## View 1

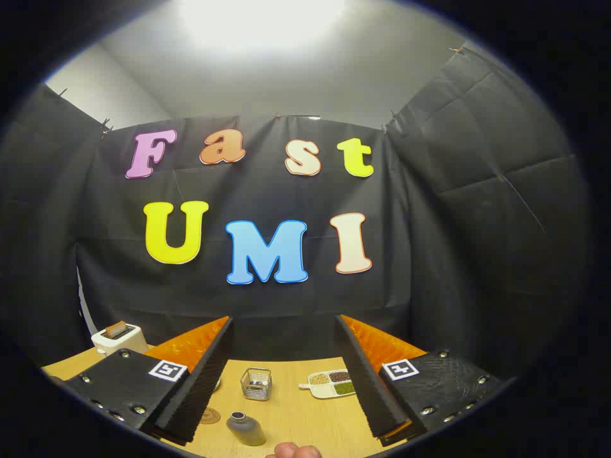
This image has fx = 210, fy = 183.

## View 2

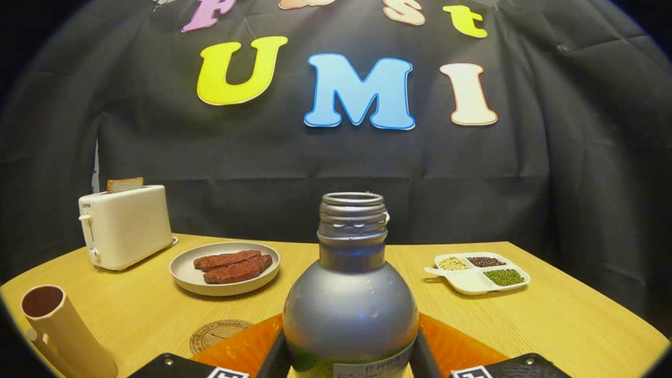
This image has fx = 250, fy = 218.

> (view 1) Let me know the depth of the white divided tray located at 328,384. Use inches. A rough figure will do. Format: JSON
{"result_in": 18}
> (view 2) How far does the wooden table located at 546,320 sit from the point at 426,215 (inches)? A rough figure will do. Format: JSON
{"result_in": 20}
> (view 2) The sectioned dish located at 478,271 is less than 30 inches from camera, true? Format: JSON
{"result": true}
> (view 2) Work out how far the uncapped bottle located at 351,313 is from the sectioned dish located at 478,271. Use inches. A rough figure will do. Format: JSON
{"result_in": 15}
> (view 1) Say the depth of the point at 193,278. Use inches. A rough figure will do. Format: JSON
{"result_in": 29}
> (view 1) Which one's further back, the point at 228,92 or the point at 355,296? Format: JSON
{"result": "point at 228,92"}
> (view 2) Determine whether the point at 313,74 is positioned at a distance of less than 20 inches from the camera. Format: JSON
{"result": false}
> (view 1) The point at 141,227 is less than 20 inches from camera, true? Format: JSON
{"result": false}
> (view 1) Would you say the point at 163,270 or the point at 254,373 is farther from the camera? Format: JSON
{"result": "point at 163,270"}
